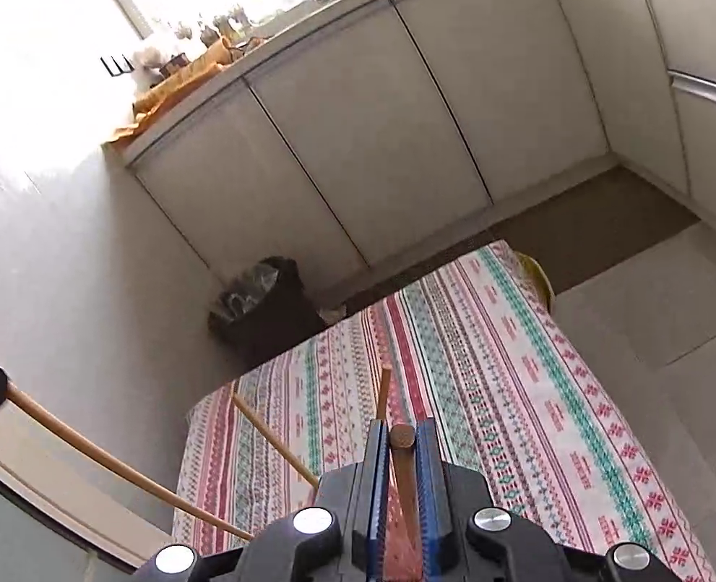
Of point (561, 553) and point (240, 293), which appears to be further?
point (240, 293)

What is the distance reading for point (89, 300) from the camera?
0.785m

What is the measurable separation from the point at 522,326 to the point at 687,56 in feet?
2.054

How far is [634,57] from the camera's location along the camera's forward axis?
2.441 feet

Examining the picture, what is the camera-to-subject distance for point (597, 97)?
1.038m

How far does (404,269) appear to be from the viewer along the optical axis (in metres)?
1.337

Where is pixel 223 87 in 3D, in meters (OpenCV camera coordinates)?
(-0.345, -0.513, 1.006)

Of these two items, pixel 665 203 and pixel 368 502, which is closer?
pixel 368 502

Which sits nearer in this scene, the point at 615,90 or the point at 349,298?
the point at 615,90

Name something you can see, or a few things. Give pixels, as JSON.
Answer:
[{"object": "pink basket", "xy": [404, 560]}]

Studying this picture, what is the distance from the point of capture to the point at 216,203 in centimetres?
118.5

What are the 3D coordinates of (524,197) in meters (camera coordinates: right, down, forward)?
(0.484, -0.281, 1.228)

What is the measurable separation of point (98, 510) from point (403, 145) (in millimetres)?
1046

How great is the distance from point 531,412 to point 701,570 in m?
0.245

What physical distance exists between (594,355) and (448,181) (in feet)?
2.053

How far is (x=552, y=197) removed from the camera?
1.234 metres

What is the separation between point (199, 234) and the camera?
4.044 feet

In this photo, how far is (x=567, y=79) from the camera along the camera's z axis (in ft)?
3.357
